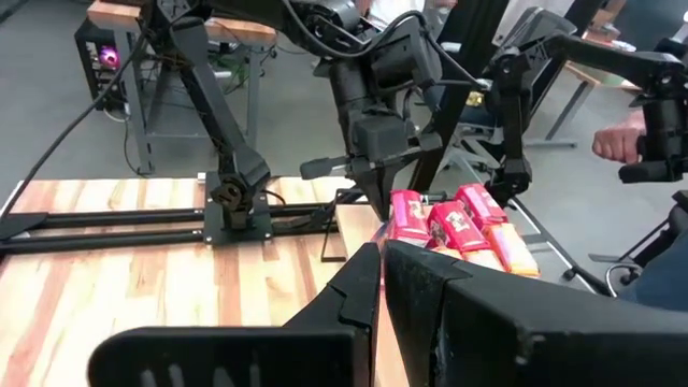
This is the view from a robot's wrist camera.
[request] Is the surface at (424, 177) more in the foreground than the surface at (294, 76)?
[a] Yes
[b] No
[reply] [a]
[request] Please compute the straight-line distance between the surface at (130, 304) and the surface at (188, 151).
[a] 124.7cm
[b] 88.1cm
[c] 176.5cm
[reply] [c]
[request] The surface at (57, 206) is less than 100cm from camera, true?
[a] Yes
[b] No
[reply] [a]
